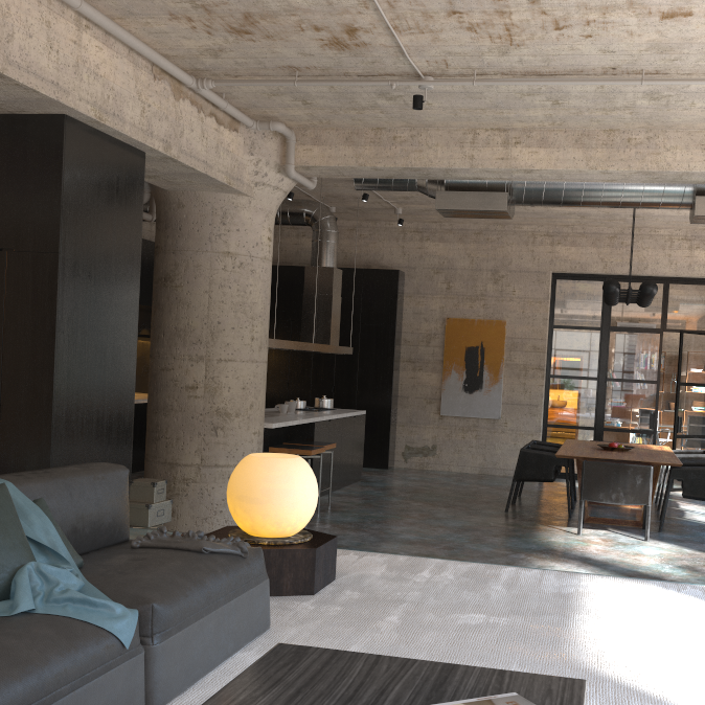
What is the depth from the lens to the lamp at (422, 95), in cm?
660.5
